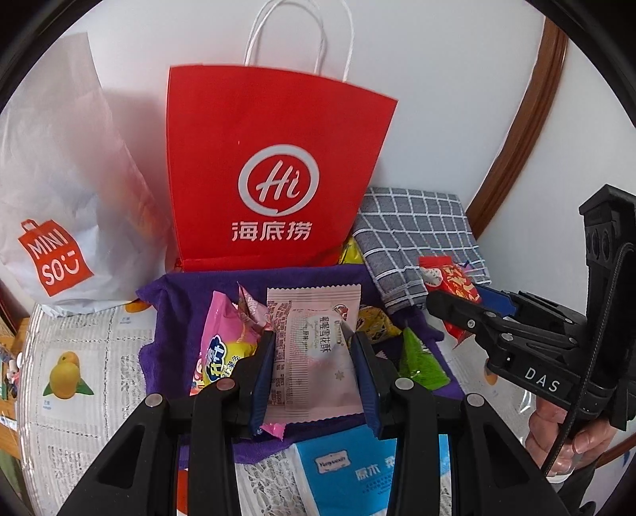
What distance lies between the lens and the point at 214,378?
16.6cm

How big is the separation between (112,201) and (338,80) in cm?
23.9

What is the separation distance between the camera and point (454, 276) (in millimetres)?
152

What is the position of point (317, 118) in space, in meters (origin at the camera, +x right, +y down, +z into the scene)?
(0.003, -0.147, 0.195)

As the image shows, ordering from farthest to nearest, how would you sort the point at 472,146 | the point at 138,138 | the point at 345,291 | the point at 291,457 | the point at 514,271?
1. the point at 514,271
2. the point at 472,146
3. the point at 138,138
4. the point at 291,457
5. the point at 345,291

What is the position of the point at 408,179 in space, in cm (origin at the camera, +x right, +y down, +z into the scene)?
(19.0, -19.3, 43.9)

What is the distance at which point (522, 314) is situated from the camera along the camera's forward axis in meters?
0.136

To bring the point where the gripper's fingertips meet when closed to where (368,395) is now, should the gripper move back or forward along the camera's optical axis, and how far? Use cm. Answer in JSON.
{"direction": "back", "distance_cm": 5.3}

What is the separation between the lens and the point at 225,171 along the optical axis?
8.13 inches

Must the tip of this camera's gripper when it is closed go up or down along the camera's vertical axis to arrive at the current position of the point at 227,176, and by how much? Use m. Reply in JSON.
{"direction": "up", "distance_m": 0.130}

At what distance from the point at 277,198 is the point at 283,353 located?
183mm

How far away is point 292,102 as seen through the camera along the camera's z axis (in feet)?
0.579

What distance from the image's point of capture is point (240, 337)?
18.0 centimetres

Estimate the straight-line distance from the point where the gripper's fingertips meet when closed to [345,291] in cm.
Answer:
3.3

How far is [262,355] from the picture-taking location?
0.095 metres

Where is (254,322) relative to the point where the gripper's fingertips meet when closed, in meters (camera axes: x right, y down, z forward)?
(-0.054, 0.008, 0.086)

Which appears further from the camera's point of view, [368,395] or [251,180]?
[251,180]

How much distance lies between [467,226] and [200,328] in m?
0.585

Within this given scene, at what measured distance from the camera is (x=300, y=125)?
0.643 ft

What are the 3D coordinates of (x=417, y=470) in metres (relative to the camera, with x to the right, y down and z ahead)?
(0.024, 0.046, 0.040)

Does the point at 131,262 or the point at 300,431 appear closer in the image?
the point at 300,431

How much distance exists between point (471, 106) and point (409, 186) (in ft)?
0.781

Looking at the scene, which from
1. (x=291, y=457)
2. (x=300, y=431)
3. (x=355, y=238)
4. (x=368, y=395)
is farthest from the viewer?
(x=355, y=238)

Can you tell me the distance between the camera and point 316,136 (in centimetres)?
20.9

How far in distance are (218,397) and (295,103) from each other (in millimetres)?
222

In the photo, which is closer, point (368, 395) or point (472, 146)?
point (368, 395)

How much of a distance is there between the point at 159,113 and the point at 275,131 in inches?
6.80
